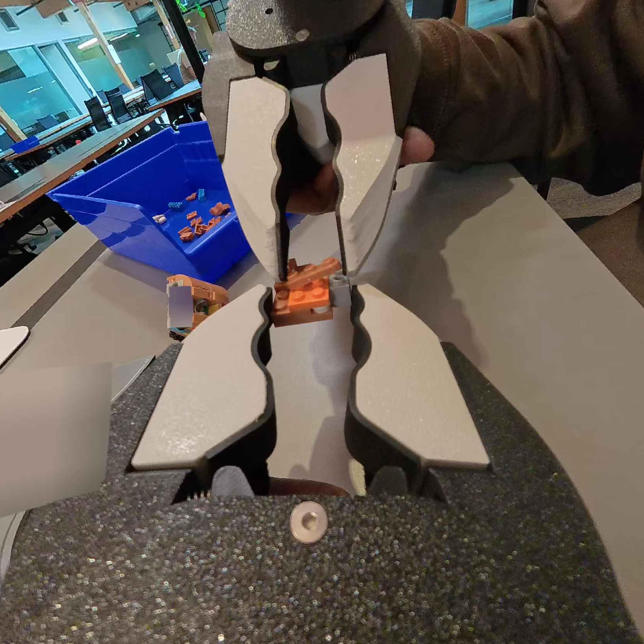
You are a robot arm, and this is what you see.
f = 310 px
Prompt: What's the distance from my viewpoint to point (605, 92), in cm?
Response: About 25.5 cm

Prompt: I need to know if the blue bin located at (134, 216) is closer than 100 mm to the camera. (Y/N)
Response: N

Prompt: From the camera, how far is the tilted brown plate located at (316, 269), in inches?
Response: About 5.1 in

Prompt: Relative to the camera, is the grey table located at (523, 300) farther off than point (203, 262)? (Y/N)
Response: N

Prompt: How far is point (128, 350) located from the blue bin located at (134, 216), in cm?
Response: About 12.4 cm

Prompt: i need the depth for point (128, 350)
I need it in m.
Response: About 0.292 m

